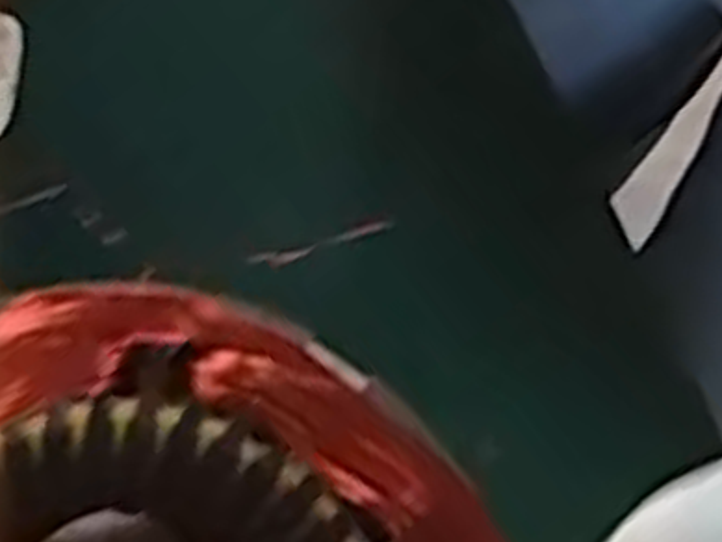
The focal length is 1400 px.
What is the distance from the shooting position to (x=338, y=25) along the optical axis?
23.32 inches

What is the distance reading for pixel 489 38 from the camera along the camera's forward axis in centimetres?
61.0

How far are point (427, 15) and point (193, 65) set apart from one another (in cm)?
10.4

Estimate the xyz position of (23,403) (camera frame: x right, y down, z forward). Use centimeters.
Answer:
(-6.0, 2.4, 24.7)

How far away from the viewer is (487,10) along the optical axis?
60.7cm

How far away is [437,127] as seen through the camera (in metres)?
0.612

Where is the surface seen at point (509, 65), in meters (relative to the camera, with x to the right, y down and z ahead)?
(0.062, -0.089, 0.613)

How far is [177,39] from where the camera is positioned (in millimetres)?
566

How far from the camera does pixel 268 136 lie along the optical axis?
0.593 meters

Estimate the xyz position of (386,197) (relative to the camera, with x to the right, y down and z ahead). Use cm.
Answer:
(1.0, -3.2, 61.0)

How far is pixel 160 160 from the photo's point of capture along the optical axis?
1.894 feet

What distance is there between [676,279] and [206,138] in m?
0.206

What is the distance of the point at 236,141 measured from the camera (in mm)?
589

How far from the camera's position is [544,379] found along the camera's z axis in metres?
0.611
